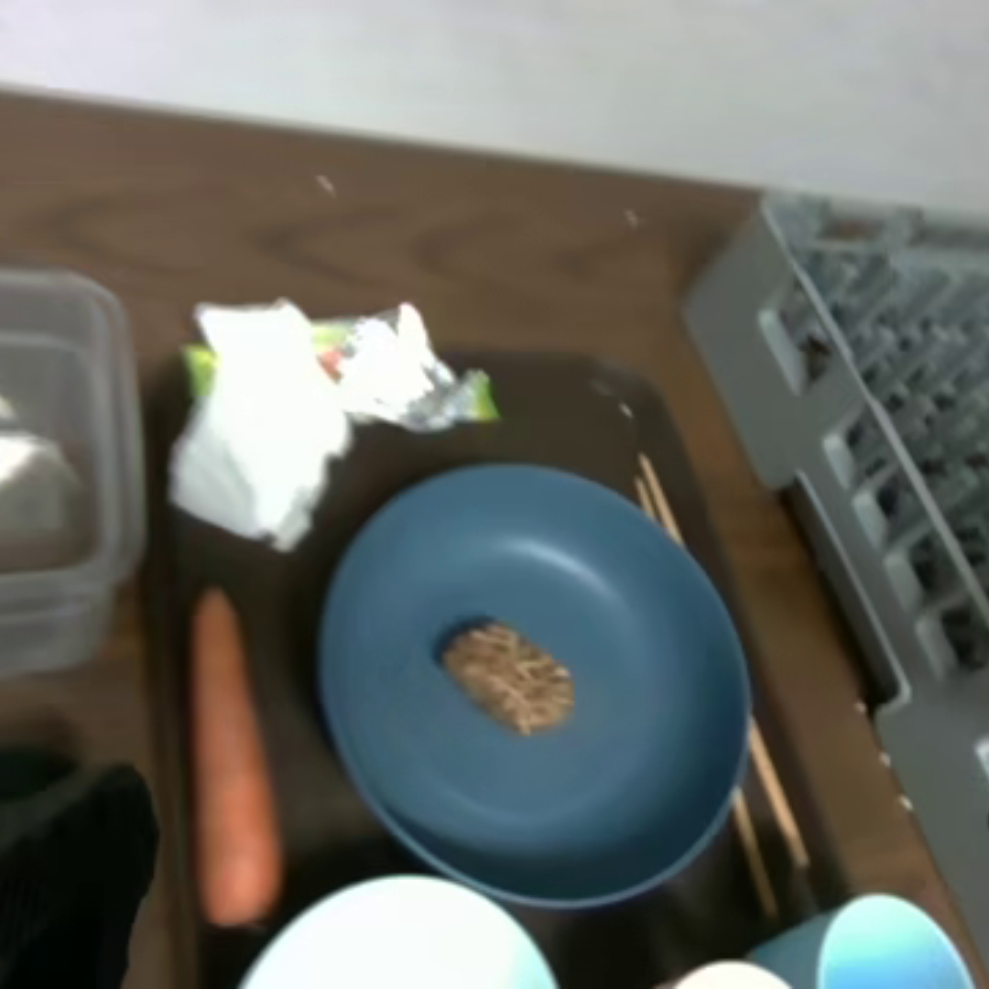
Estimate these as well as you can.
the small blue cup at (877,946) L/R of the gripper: Right.
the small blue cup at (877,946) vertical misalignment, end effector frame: Down by 26.4 centimetres.
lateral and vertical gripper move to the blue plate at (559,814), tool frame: Left by 1.0 centimetres, down by 23.9 centimetres.
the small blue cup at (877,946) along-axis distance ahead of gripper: 18.2 centimetres.
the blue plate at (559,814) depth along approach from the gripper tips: 23.2 centimetres.
